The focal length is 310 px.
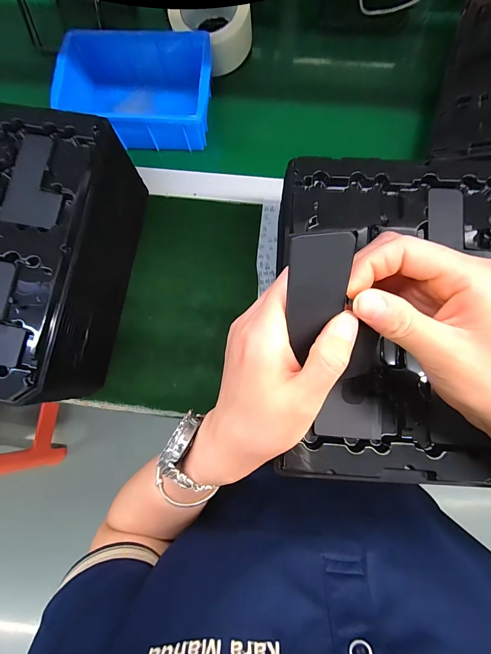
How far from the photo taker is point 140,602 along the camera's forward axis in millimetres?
208

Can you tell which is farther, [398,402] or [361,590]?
[398,402]

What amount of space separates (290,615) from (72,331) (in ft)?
0.982

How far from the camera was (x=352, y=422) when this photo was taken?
26.8 cm

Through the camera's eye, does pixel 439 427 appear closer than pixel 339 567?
No

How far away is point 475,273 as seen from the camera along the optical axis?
0.479 feet

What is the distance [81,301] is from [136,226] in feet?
0.471

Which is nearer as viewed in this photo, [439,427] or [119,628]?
[119,628]

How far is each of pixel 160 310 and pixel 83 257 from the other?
0.123 metres

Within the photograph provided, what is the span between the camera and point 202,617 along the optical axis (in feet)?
0.613

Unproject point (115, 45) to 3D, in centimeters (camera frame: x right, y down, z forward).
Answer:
(-18.1, -39.2, 42.7)

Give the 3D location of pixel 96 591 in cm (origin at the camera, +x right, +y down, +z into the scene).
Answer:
(-10.9, 19.4, 22.5)

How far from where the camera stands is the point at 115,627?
0.628 feet

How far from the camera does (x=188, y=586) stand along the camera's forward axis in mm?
212

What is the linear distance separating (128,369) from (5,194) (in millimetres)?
227

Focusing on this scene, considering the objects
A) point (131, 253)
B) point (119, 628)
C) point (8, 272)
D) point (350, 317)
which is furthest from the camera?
point (131, 253)

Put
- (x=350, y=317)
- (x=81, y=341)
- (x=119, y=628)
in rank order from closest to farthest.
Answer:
(x=350, y=317) → (x=119, y=628) → (x=81, y=341)

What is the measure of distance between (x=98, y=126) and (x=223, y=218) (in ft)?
0.577

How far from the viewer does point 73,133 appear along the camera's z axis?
31.0cm

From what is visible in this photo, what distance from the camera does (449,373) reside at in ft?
0.515

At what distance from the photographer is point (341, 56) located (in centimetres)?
45.0

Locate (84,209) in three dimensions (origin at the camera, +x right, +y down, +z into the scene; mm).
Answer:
(-161, -117, 307)

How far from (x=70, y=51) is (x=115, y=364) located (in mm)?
430
